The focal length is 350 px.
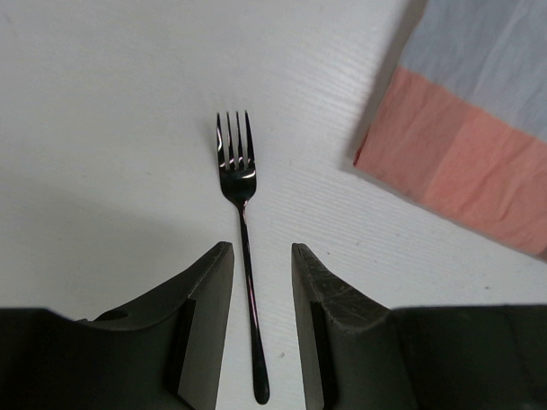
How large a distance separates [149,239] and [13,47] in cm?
13.8

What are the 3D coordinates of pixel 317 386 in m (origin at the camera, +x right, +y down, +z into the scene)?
(0.009, 0.038, 0.072)

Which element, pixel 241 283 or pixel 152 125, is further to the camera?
pixel 241 283

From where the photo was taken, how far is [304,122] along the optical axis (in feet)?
0.754

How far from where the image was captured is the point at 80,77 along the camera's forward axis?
21.2cm

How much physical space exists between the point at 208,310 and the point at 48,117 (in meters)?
0.184

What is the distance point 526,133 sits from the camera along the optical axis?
9.47 inches

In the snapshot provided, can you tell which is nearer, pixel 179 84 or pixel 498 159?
pixel 179 84

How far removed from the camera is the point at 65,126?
21.5 centimetres

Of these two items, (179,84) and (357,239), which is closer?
(179,84)

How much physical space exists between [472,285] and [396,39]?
186mm

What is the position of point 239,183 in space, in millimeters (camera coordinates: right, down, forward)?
(-22, -14, 229)

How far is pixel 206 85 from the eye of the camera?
22.0 cm

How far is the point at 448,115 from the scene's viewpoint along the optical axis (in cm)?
23.1

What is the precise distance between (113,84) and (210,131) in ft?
0.211

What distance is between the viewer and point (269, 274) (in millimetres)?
244

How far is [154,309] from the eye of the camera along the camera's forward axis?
7.9 cm

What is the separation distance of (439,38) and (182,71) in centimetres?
16.2

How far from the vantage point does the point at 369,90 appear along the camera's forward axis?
23.1 centimetres

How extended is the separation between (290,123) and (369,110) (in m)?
0.054

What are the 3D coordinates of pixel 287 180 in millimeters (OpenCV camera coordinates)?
(10, -16, 235)
